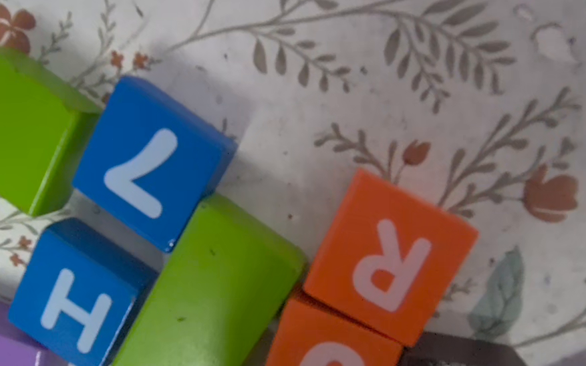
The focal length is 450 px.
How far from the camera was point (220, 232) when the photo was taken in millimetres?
106

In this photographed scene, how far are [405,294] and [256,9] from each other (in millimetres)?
73

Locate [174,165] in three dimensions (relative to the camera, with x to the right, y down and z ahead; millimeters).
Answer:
(-28, -3, 106)

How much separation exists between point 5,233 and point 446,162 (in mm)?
126

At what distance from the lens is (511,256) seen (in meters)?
0.115

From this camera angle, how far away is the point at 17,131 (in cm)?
10.9

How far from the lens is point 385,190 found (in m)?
0.102

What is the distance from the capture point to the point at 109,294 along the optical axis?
0.111m

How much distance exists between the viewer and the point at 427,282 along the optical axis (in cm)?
10.3

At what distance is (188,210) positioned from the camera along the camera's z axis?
106 millimetres

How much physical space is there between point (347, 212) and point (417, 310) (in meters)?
0.027

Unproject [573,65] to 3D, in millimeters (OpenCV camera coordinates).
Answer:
(62, -23, 111)

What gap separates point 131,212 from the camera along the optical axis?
0.108 metres

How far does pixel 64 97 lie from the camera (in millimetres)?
110

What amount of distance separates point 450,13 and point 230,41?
52 millimetres

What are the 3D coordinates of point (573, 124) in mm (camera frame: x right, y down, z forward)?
(64, -12, 112)

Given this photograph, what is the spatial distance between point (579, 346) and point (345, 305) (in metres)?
0.062

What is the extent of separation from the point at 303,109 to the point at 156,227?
1.81 inches
